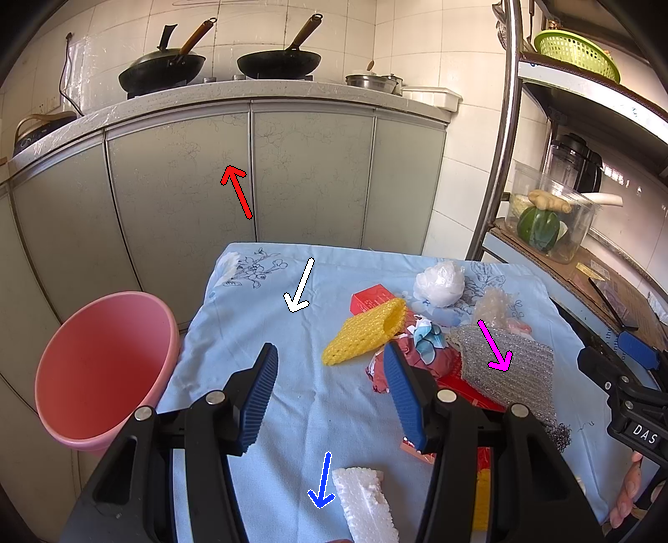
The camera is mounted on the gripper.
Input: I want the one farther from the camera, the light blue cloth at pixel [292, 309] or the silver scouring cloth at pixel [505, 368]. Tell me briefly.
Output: That's the light blue cloth.
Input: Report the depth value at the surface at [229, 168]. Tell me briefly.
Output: It's 23.5 in away.
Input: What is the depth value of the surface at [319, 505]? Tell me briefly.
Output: It's 5.0 in away.
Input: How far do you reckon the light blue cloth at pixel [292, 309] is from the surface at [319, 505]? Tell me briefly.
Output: approx 8.1 in
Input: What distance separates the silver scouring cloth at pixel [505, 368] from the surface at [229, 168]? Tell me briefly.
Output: Around 27.7 in.
